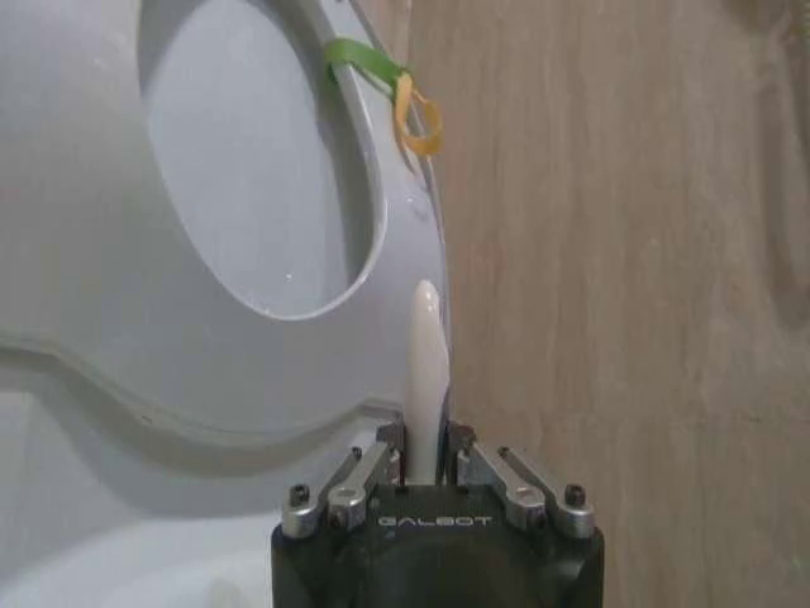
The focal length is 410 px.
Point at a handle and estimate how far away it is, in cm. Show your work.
Pixel: (427, 367)
Endpoints: (409, 381), (450, 384)
Size in pixels = √((450 - 409)² + (384 - 381)²) = 41 px
Physical size ≈ 1.8 cm
Depth = focal length × physical size / size in pixels = 410 × 1.8 / 41 = 18.0 cm
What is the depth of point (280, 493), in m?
0.325
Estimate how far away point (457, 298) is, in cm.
81.4
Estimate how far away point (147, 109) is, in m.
0.312
